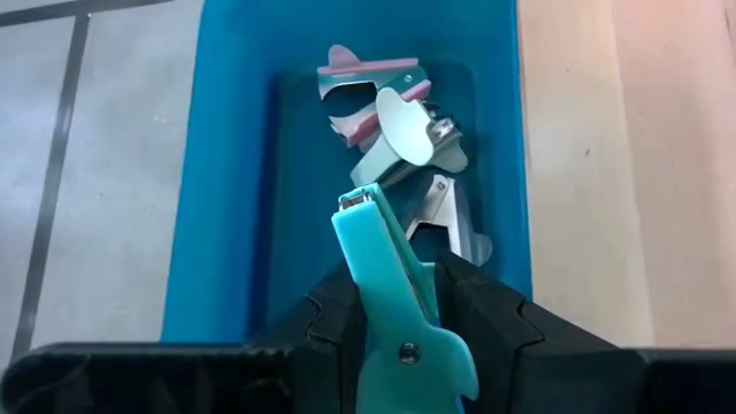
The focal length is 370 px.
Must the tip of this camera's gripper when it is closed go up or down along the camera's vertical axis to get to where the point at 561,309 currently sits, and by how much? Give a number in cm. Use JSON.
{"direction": "down", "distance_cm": 2.5}

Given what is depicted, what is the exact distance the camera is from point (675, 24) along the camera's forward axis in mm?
178

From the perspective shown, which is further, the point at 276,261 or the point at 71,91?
the point at 71,91

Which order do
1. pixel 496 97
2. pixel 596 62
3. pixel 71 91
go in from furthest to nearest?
pixel 71 91
pixel 596 62
pixel 496 97

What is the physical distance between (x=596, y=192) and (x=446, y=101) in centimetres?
8.4

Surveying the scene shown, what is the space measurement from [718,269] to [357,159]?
0.550ft

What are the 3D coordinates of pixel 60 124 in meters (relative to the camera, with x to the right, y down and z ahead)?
(-1.205, -0.332, 1.430)

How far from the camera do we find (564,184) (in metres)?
0.175

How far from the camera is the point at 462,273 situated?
0.293 feet

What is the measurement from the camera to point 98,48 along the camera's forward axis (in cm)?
147.4

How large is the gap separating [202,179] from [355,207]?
0.100 metres

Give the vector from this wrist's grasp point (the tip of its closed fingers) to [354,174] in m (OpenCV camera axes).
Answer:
(-0.018, -0.036, 0.068)

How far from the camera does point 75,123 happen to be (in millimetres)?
1413

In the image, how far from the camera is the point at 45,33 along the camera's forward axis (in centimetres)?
156.3

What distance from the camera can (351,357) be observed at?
0.235 ft

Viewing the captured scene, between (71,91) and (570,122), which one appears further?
(71,91)

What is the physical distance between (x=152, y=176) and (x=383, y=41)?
1328 mm

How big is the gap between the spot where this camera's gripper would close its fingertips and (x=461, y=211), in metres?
0.064

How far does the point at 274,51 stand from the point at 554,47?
0.478 ft

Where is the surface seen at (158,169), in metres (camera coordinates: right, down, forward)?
(-0.734, -0.141, 1.277)

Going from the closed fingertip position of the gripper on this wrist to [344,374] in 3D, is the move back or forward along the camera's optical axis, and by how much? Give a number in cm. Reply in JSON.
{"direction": "back", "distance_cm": 4.4}

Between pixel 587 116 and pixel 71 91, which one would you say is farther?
pixel 71 91

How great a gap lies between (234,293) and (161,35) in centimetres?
160.6

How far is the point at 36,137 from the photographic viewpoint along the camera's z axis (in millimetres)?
1447

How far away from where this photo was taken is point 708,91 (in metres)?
0.169

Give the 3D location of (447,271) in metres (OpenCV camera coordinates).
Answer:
(0.019, 0.015, 0.092)

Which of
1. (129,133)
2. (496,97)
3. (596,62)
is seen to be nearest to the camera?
(496,97)
